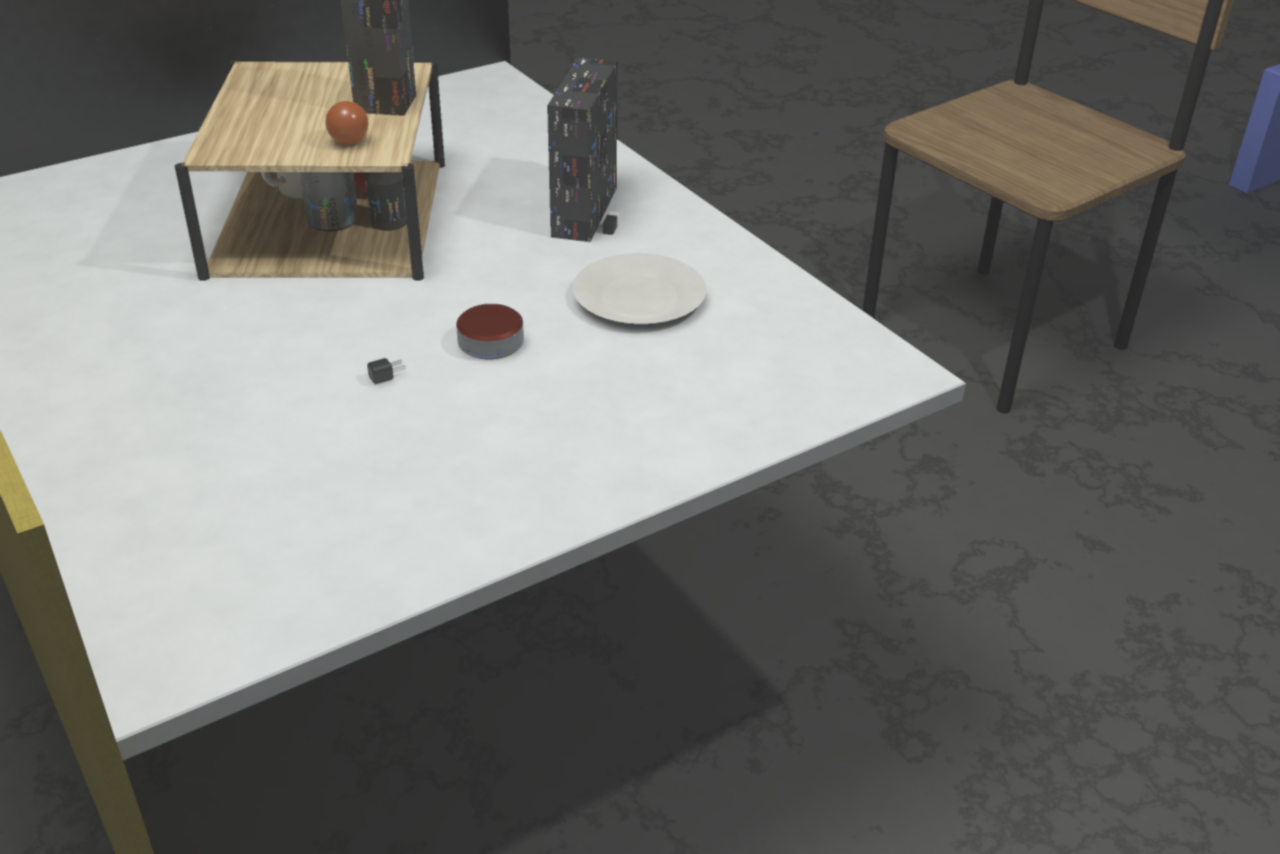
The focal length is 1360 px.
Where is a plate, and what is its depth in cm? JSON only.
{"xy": [639, 288], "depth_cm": 184.7}
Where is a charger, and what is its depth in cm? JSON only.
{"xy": [383, 370], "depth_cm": 165.6}
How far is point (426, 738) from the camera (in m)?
2.03
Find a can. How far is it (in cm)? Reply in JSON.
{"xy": [490, 331], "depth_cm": 170.1}
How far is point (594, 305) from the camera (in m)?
1.79
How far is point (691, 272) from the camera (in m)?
1.86
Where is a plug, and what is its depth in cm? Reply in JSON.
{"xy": [610, 223], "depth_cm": 195.9}
